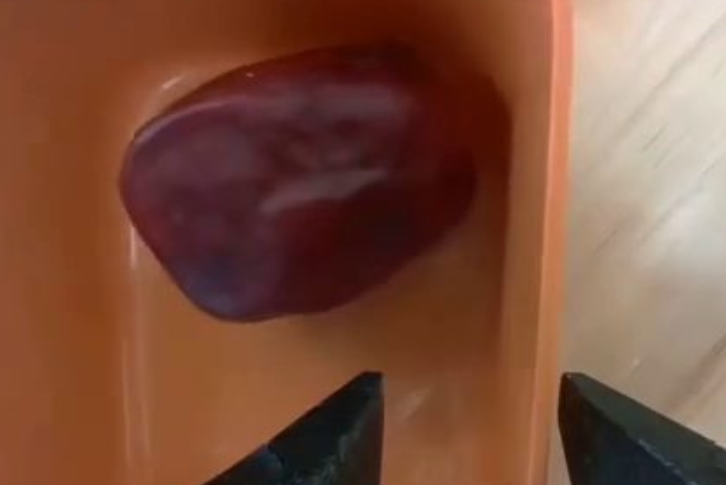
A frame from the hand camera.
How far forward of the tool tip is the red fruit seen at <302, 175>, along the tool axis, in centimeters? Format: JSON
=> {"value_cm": 2.6}
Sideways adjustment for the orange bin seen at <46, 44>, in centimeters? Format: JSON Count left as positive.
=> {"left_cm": 10.7}
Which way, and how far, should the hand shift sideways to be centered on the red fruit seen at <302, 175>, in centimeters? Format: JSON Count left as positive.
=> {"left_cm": 3.5}
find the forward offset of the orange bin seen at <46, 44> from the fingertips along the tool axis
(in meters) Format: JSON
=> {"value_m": 0.062}
